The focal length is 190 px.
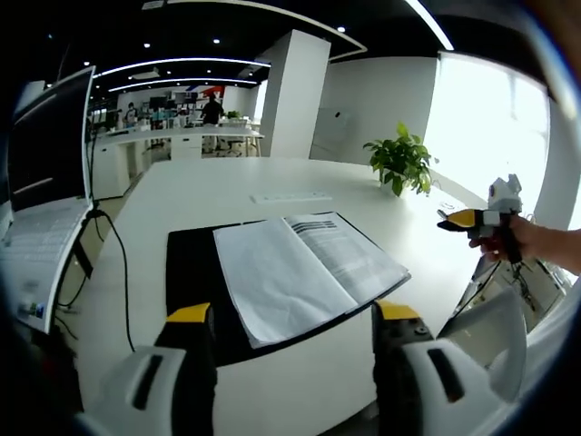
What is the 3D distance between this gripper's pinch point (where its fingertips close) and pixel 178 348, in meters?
0.08

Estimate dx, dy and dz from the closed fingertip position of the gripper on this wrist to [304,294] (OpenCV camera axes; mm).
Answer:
(16, 71, 189)

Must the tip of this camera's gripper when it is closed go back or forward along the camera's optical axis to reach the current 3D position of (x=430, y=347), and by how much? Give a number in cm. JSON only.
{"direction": "back", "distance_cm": 6.5}

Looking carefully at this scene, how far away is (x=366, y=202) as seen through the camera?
75.1 centimetres

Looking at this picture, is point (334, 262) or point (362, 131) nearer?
point (334, 262)

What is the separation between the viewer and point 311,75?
2412mm

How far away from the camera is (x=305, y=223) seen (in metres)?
0.49

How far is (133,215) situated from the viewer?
407 mm

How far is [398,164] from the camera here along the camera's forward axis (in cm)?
80.5

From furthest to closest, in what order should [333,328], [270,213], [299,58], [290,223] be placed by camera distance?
[299,58], [270,213], [290,223], [333,328]

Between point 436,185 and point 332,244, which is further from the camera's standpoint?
point 436,185

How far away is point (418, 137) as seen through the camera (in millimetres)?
806

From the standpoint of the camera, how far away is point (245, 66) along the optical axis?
467.8 centimetres

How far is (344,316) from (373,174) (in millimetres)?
1215

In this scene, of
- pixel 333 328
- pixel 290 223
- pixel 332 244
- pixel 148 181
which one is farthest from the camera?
pixel 148 181

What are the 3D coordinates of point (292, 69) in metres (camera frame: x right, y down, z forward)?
(-0.002, -2.232, 2.239)

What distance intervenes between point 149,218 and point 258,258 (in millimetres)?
336

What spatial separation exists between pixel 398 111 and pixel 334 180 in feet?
7.64

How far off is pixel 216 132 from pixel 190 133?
364 mm

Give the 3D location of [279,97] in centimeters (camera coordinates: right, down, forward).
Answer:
(-20.3, -178.3, 242.7)

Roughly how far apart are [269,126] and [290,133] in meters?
0.35

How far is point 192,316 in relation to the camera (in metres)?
0.08

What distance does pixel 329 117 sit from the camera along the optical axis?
10.633 feet

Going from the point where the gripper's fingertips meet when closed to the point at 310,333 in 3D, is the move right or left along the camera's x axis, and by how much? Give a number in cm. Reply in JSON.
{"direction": "right", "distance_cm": 2.3}

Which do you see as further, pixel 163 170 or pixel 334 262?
pixel 163 170

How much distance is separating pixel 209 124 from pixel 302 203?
13.937 ft

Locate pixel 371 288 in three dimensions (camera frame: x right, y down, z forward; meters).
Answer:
(0.151, 0.135, 0.328)
